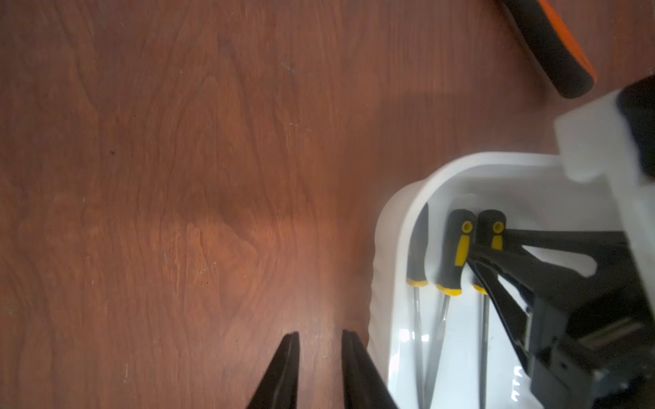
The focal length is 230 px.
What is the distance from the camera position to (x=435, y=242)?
0.180m

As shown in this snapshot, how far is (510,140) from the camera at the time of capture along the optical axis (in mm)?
185

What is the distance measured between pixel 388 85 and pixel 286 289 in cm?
16.2

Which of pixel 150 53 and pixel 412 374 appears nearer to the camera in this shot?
pixel 150 53

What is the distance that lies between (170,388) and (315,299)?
0.396ft

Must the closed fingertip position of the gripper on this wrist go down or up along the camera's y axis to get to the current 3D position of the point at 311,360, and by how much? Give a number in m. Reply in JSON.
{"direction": "down", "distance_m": 0.061}

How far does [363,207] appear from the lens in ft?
0.572

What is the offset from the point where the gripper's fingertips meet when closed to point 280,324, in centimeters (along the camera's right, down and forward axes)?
(-3.3, 3.4, 7.8)

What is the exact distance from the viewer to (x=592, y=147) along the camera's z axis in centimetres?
10.1

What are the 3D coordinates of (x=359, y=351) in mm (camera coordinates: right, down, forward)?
(12, 47, 79)

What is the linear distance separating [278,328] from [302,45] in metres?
0.194

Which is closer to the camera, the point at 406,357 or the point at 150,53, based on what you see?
the point at 150,53

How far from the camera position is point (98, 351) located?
159mm

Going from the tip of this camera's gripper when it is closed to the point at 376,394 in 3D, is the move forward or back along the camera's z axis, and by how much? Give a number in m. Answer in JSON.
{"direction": "back", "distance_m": 0.035}

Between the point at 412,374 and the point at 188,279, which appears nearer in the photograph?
the point at 188,279

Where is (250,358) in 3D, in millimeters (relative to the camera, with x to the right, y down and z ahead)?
(-55, 107, 172)

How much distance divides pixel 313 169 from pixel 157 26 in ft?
0.440

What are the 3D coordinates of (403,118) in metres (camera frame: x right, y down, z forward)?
(0.060, -0.062, 0.174)

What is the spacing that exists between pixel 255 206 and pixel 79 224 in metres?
0.114

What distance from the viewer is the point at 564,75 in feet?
0.571

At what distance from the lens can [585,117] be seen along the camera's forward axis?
103 millimetres

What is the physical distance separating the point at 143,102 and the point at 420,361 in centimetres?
27.2

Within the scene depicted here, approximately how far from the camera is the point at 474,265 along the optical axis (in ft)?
0.532

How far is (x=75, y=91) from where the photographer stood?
147 millimetres

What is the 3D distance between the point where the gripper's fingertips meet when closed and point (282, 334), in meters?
0.094
